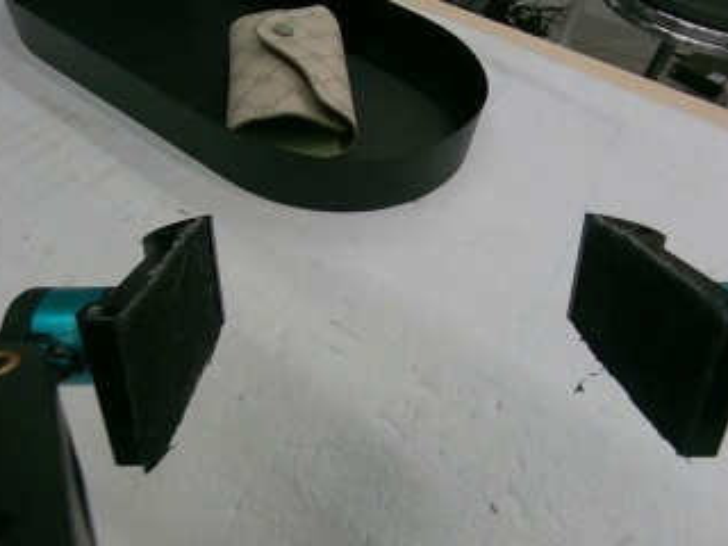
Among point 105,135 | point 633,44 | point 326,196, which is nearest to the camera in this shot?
point 326,196

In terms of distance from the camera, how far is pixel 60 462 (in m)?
0.050

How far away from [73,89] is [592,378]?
0.281 metres

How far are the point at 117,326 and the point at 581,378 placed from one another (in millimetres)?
163

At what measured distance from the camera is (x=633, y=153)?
0.281m

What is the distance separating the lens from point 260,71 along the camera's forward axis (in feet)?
0.774

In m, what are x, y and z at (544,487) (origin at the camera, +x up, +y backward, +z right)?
(-0.067, -0.154, 0.056)

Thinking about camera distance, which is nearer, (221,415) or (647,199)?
(221,415)

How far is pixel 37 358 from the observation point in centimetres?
6.5

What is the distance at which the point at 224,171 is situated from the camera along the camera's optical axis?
0.223m

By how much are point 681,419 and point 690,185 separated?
237mm

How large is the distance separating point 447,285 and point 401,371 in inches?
1.79

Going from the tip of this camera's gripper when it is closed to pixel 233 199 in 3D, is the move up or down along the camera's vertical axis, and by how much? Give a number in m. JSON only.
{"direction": "up", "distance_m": 0.039}

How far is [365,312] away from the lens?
7.41 inches

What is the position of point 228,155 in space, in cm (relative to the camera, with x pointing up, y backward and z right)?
(5.1, -21.3, -5.9)

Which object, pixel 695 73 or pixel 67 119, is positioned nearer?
pixel 67 119

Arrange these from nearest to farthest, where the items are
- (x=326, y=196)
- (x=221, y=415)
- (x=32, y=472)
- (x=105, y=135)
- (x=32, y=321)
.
(x=32, y=472), (x=32, y=321), (x=221, y=415), (x=326, y=196), (x=105, y=135)

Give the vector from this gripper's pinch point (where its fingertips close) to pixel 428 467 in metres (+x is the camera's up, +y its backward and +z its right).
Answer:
(-0.054, -0.041, 0.013)

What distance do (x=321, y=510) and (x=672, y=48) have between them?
1.101 m

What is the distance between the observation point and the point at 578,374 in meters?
0.182

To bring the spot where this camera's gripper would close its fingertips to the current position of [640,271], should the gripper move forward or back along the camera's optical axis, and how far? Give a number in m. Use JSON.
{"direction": "back", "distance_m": 0.024}

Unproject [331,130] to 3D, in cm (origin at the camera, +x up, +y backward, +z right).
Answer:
(7.2, -24.9, -1.7)

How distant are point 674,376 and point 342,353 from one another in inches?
4.44

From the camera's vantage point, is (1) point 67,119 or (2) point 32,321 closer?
(2) point 32,321

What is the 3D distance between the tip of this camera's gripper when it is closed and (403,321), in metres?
0.077

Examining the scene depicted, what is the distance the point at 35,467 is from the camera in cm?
5.0

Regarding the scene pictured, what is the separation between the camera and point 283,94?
0.225 m
